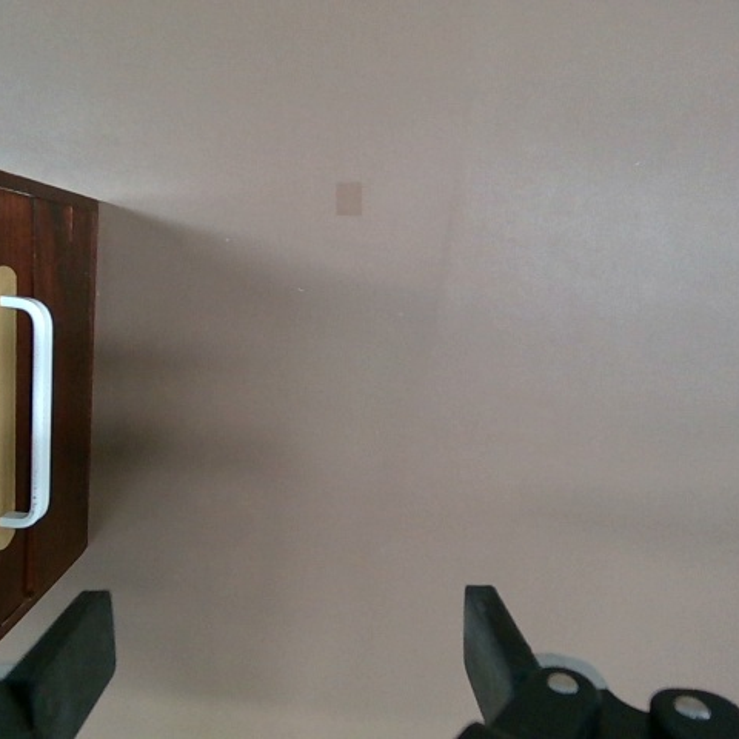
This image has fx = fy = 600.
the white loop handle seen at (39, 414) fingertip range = 33.0 cm
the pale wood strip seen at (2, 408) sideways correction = 21.8 cm to the left
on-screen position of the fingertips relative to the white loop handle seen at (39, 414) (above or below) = below
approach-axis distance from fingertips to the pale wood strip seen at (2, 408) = 26.1 cm
